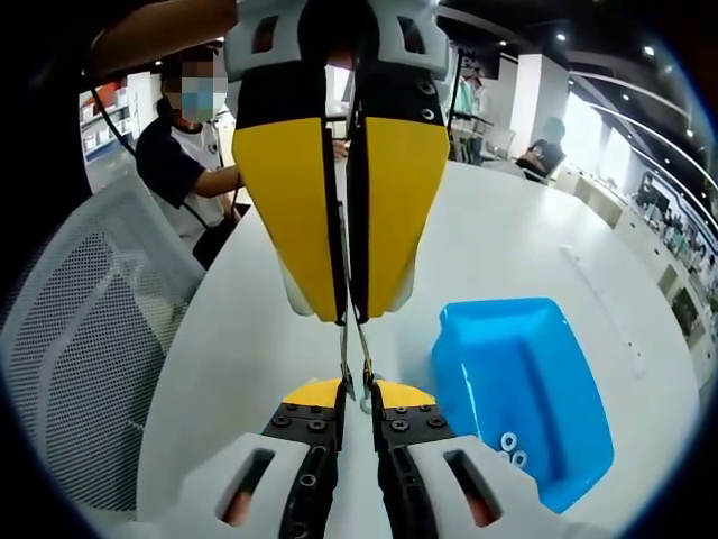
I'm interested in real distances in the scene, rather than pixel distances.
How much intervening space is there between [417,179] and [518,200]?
0.596 metres

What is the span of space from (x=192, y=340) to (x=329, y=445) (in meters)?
0.185

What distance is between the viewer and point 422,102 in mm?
45

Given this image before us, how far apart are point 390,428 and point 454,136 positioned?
236.2cm

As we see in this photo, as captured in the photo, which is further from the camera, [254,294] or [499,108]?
[499,108]

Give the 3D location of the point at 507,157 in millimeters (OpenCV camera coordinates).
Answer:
(2030, -1614, 2540)

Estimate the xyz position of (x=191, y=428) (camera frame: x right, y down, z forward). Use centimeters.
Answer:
(-12.7, 11.5, 11.5)

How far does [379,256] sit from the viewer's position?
51 millimetres

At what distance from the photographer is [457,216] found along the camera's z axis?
367mm

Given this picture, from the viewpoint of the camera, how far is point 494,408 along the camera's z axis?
142 millimetres

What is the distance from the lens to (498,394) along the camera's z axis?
0.491ft

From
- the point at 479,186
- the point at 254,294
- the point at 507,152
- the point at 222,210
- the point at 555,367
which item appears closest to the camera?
the point at 555,367

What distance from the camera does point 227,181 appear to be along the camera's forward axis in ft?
1.575

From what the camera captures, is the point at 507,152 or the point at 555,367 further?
the point at 507,152

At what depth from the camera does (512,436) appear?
0.394 feet

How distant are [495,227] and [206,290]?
429 mm

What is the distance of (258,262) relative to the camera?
256 mm
